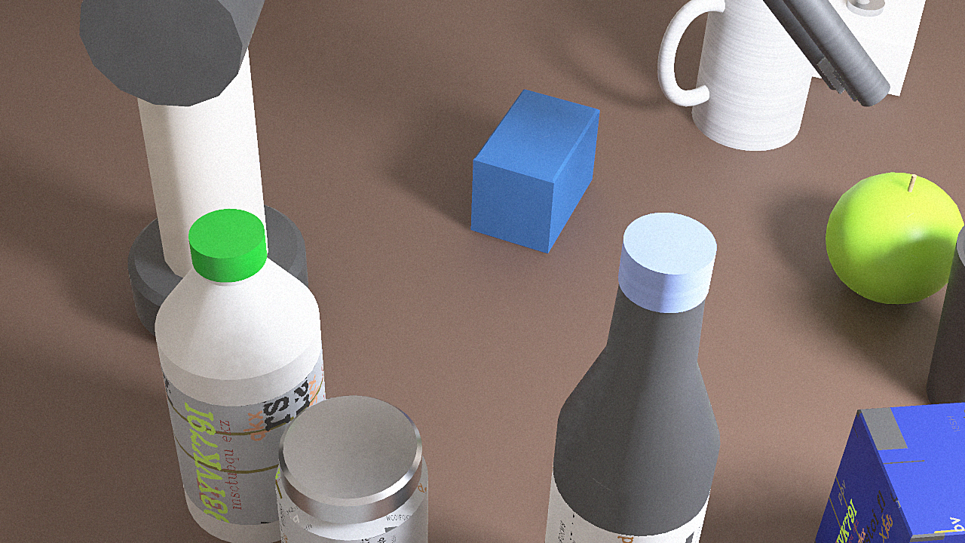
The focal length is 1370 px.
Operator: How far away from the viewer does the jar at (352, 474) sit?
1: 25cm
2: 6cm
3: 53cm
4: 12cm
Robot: 3
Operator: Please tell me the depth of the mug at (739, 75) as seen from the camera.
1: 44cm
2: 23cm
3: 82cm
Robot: 3
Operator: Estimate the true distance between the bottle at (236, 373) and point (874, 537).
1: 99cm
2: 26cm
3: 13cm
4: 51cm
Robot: 2
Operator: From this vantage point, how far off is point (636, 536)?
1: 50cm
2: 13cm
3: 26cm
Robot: 1
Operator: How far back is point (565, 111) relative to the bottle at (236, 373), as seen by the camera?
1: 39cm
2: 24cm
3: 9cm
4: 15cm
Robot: 2
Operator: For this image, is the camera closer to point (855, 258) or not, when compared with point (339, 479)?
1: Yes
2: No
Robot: 2
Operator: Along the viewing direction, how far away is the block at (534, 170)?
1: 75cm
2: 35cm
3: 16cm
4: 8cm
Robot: 1
